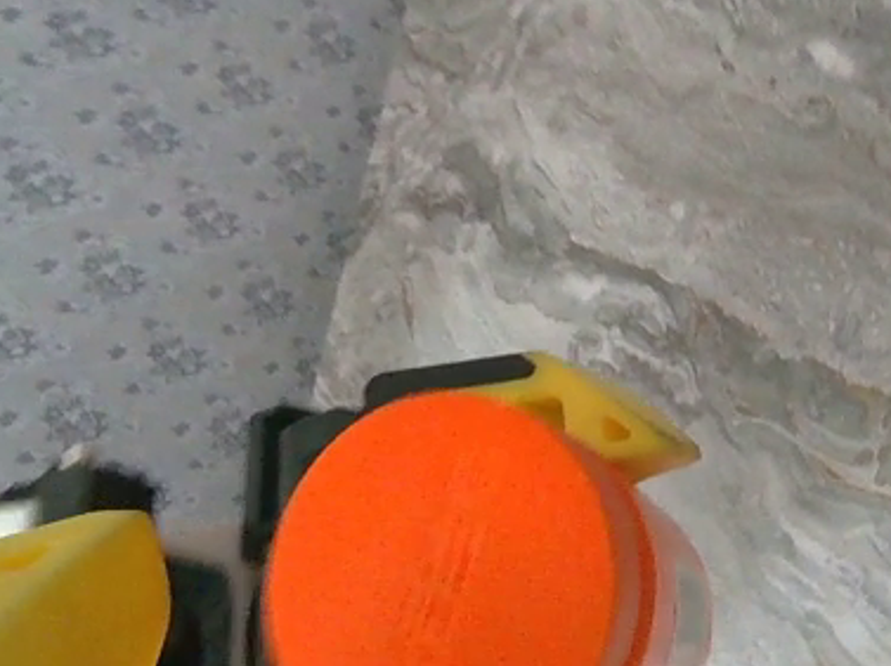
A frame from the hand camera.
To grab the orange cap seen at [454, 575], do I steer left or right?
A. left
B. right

A

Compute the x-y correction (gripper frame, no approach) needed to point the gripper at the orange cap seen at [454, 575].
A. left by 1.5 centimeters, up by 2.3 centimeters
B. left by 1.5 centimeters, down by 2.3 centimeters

B

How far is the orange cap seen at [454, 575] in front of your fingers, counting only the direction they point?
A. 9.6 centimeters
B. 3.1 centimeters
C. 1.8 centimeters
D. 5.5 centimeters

C

